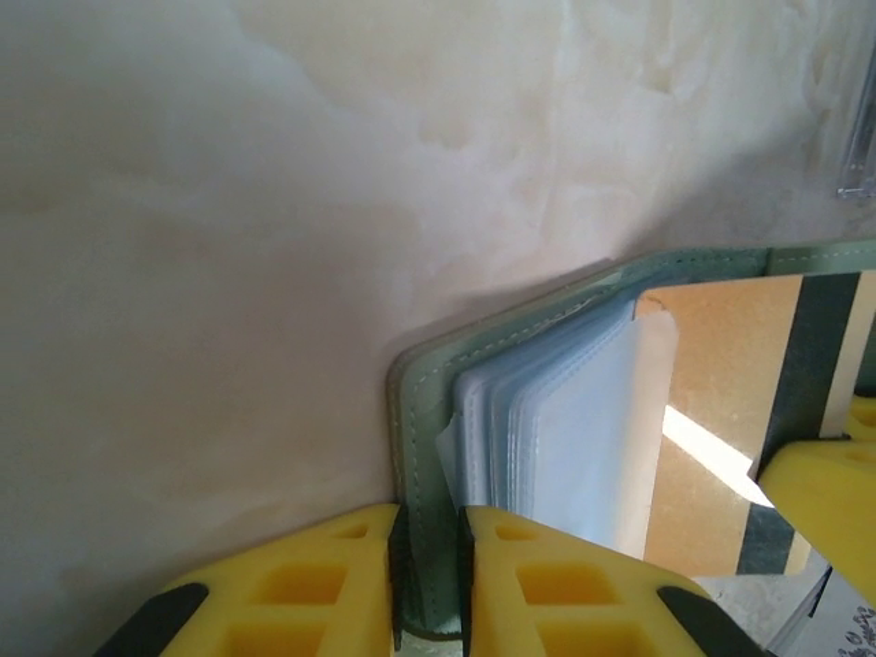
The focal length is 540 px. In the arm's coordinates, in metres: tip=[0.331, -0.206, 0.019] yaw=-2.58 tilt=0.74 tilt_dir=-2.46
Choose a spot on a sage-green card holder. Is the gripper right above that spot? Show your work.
Sage-green card holder: at (424, 411)
Where the gripper would land: (433, 529)
Offset right in the image ≈ -0.001 m
Offset up in the image ≈ 0.023 m
Image right, in the arm's axes = (cos(yaw), sin(yaw)) = (cos(-2.58), sin(-2.58)) = (-0.846, -0.533)
Image up, in the arm's axes = (-sin(yaw), cos(yaw)) = (0.533, -0.846)
Move = offset right * image right + offset up * image up = -0.001 * (-0.846, -0.533) + 0.023 * (0.533, -0.846) = (0.013, -0.019) m
Target = tip + move = (0.331, -0.206) + (0.013, -0.019) = (0.344, -0.225) m
Length of the move = sqrt(0.013^2 + (-0.019)^2) = 0.023 m
Lined up (within 0.02 m)? 0.023 >= 0.02, so no
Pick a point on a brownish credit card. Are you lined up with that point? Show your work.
Brownish credit card: at (719, 411)
Where the gripper would land: (433, 529)
Offset right in the image ≈ 0.072 m
Offset up in the image ≈ 0.004 m
Image right, in the arm's axes = (cos(yaw), sin(yaw)) = (cos(-2.58), sin(-2.58)) = (-0.846, -0.533)
Image up, in the arm's axes = (-sin(yaw), cos(yaw)) = (0.533, -0.846)
Move = offset right * image right + offset up * image up = 0.072 * (-0.846, -0.533) + 0.004 * (0.533, -0.846) = (-0.059, -0.042) m
Target = tip + move = (0.331, -0.206) + (-0.059, -0.042) = (0.272, -0.248) m
Length of the move = sqrt((-0.059)^2 + (-0.042)^2) = 0.072 m
Lined up (within 0.02 m)? 0.072 >= 0.02, so no
